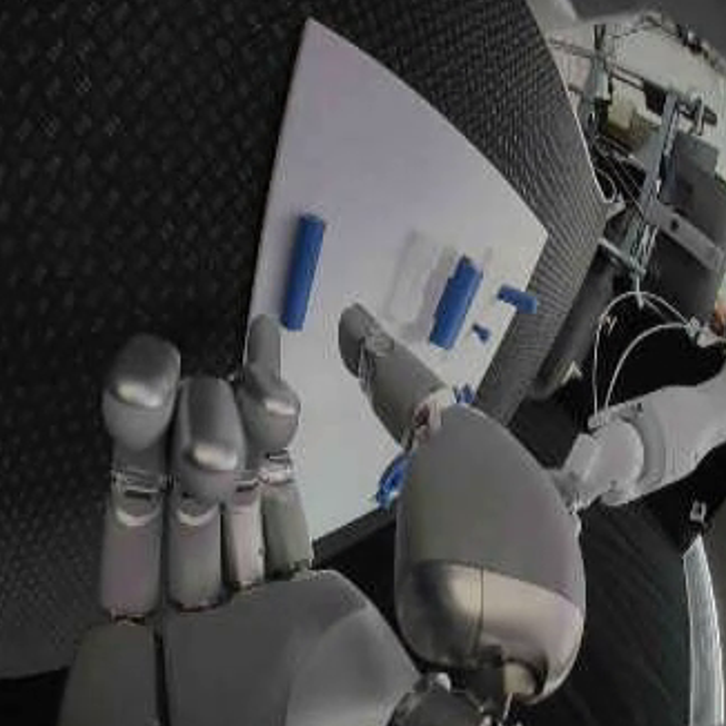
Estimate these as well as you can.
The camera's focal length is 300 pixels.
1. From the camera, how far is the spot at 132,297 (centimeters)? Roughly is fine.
11 centimetres.
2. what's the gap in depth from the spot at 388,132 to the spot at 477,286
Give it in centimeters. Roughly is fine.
8 centimetres.
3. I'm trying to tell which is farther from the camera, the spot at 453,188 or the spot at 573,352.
The spot at 573,352.
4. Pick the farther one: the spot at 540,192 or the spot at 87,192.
The spot at 540,192.
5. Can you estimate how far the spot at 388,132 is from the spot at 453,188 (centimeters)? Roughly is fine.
8 centimetres.
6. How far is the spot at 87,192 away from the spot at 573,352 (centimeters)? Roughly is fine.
184 centimetres.
